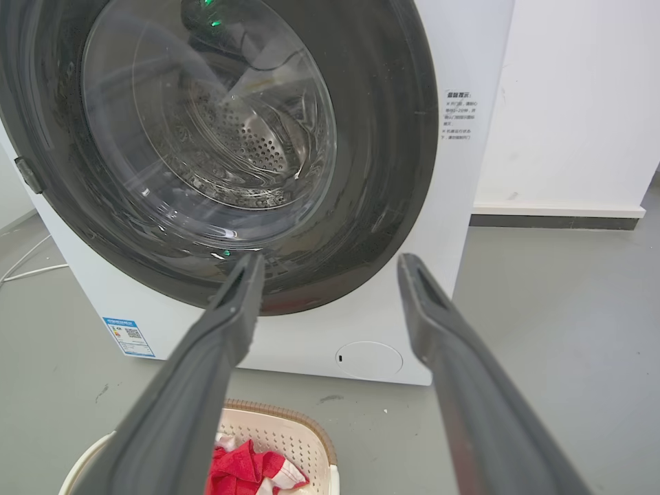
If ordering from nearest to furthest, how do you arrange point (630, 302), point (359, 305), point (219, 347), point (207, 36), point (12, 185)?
1. point (219, 347)
2. point (207, 36)
3. point (359, 305)
4. point (630, 302)
5. point (12, 185)

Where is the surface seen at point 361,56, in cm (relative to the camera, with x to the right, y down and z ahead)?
(2.7, -16.5, 29.1)

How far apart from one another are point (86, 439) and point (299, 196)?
58.1 cm

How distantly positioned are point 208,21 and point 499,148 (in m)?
0.845

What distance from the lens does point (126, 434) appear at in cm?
6.1

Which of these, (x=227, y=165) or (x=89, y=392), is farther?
(x=89, y=392)

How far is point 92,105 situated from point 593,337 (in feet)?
3.145

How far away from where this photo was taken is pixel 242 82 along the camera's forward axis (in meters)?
0.393

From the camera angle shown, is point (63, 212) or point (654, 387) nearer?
point (63, 212)

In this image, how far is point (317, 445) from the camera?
440 millimetres

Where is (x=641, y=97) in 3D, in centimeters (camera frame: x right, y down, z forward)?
(76.9, -36.9, 81.2)

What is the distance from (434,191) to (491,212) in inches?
30.11

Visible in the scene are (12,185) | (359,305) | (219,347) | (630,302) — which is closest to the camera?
(219,347)

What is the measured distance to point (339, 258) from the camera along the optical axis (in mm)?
421

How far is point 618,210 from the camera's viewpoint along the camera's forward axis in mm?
986

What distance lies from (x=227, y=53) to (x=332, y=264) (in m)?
0.270

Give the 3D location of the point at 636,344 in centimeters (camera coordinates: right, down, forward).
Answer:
(62.5, 19.8, 67.8)

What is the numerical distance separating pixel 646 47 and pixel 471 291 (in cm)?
69.5

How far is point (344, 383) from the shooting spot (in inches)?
25.61

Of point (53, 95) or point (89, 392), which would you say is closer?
point (53, 95)

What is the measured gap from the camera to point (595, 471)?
0.503 metres

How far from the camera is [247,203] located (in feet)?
1.552

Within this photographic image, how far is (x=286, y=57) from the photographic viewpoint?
349 mm
